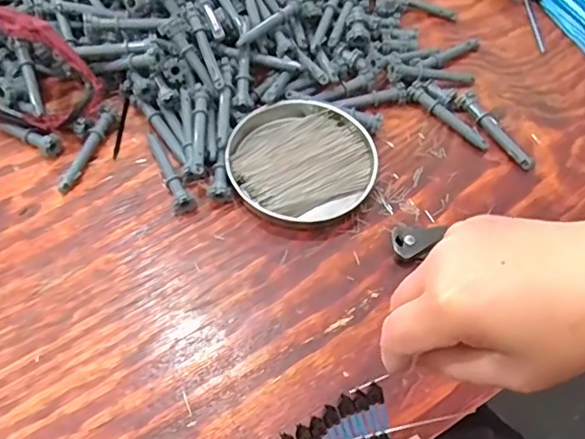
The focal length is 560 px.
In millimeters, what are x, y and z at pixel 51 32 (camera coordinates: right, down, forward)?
(-220, -171, 504)

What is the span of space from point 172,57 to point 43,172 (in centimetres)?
15.9

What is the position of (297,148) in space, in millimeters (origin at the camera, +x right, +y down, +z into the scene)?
(4, -65, 513)

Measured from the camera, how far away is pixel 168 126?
526mm

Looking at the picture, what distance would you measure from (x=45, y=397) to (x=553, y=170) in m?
0.47

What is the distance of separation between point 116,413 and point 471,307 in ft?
0.92

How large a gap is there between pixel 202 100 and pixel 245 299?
0.634 feet

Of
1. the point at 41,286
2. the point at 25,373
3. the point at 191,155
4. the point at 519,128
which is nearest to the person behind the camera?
the point at 25,373

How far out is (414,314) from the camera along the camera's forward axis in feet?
0.78

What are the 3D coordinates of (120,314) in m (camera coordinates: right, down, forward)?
(-0.135, 0.074, 0.433)

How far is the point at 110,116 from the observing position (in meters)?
0.52

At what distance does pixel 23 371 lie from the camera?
15.87 inches

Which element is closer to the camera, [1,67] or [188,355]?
[188,355]

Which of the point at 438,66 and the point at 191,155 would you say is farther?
the point at 438,66

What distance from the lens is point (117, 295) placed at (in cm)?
44.1

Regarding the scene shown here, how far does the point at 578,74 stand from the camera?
23.79 inches

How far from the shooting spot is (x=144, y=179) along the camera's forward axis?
0.51 meters

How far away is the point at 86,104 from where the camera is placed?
515 millimetres

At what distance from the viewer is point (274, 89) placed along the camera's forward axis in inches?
20.60

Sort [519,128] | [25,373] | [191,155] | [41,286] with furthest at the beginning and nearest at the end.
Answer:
1. [519,128]
2. [191,155]
3. [41,286]
4. [25,373]

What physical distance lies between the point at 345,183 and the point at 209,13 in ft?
0.72

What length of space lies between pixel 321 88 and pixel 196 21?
0.14m
